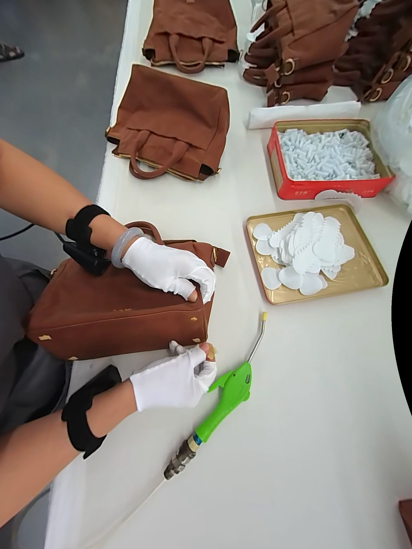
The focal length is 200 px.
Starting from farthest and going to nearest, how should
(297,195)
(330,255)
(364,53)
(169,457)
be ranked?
(364,53) → (297,195) → (330,255) → (169,457)

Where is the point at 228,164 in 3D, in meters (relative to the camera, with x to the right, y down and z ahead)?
(0.059, -0.287, 0.515)

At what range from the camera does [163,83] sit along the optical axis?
18.01 inches

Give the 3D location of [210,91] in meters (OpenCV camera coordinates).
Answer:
(0.010, -0.409, 0.440)

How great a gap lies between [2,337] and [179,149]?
1.537 feet

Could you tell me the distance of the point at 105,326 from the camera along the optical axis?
0.269 meters

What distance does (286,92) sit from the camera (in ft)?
1.816

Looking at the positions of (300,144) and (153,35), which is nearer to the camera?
(300,144)

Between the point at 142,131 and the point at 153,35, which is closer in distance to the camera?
the point at 142,131

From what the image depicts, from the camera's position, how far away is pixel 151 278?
0.263m

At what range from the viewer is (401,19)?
50.5cm

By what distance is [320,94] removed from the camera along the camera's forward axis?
583 mm

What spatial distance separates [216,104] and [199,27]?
1.426ft

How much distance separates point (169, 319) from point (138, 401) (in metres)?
0.107

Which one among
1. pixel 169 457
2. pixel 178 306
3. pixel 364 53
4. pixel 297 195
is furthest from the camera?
pixel 364 53

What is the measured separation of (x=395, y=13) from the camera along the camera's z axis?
0.506 meters

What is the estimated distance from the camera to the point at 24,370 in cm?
26.7

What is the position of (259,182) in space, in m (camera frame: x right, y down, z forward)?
(0.129, -0.222, 0.477)

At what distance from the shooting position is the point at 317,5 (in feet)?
1.594

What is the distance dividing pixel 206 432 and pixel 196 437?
17 mm

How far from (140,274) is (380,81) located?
0.839 metres

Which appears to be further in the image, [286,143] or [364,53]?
[364,53]

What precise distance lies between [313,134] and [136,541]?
3.047 ft
